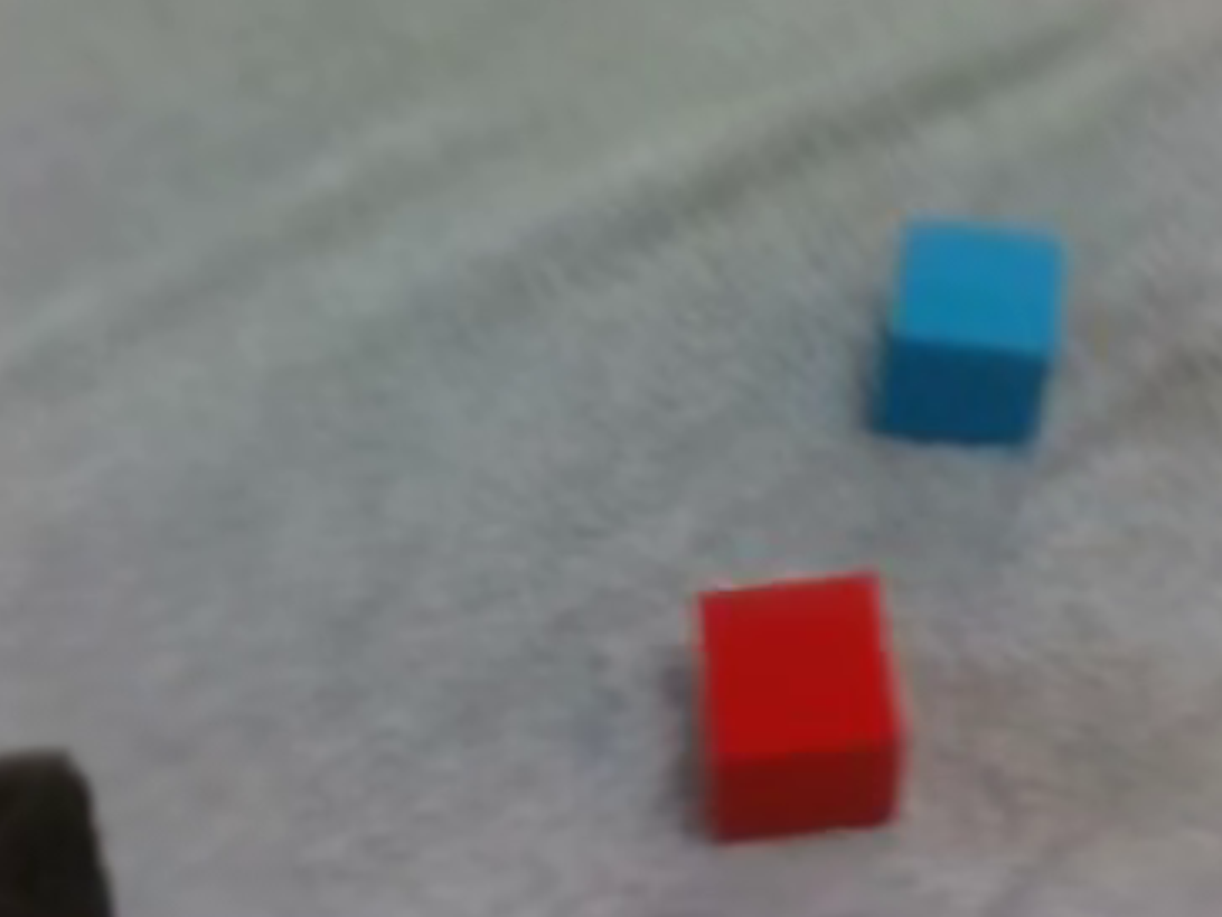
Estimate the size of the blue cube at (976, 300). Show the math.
Physical size ≈ 5.1 cm
Opposite edges: (955, 441), (988, 225)
Apparent size = √((988 − 955)² + (441 − 225)²) = 219 px
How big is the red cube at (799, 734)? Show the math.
Physical size ≈ 4.9 cm
Opposite edges: (782, 587), (811, 830)
Apparent size = √((811 − 782)² + (830 − 587)²) = 245 px
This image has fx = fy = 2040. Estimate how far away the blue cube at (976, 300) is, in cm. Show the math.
Distance = focal length × physical size ÷ apparent size = 2040 × 5.1 ÷ 219 = 47.5 cm
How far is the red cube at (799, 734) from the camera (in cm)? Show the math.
Distance = focal length × physical size ÷ apparent size = 2040 × 4.9 ÷ 245 = 40.8 cm
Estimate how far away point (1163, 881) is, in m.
0.411
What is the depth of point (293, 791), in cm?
42.1
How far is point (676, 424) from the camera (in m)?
0.483
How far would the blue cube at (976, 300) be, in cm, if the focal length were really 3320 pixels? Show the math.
Distance = focal length × physical size ÷ apparent size = 3320 × 5.1 ÷ 219 = 77.3 cm
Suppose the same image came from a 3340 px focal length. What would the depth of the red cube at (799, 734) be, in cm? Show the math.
Distance = focal length × physical size ÷ apparent size = 3340 × 4.9 ÷ 245 = 66.8 cm
